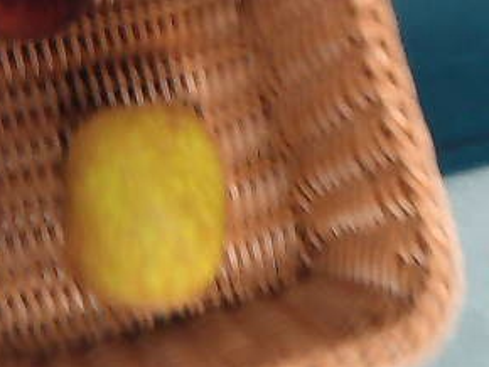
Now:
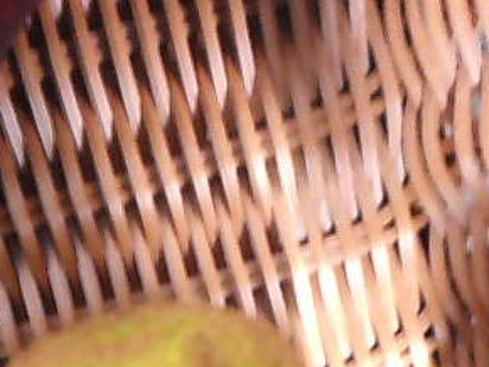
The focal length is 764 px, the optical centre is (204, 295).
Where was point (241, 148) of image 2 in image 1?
[181, 73]
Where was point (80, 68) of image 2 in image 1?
[107, 35]
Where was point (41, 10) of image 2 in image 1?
[90, 9]
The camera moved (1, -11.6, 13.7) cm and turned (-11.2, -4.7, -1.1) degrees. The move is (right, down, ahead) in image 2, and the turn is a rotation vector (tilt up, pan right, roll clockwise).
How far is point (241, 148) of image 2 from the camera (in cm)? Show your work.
In image 1: (181, 73)
Lens distortion: small
Corrected for the turn = (181, 73) rotated by (11.2, 4.7, 1.1) degrees = (251, -101)
Shift in y = -101 - 148 = -249 px
Pixels from centre = -101 - 295 = -396 px
Depth = (focal length * move down - pixels from centre * move ahead) / shift = (764 * (-11.6) - (-396) * 13.7) / (-249) = (-8862.4 - (-5425.2)) / (-249) = -3437.2 / (-249) = 13.8 cm
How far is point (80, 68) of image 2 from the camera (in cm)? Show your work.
In image 1: (107, 35)
Lens distortion: small
Corrected for the turn = (107, 35) rotated by (11.2, 4.7, 1.1) degrees = (171, -145)
Shift in y = -145 - 68 = -213 px
Pixels from centre = -145 - 295 = -440 px
Depth = (focal length * move down - pixels from centre * move ahead) / shift = (764 * (-11.6) - (-440) * 13.7) / (-213) = (-8862.4 - (-6028)) / (-213) = -2834.4 / (-213) = 13.3 cm
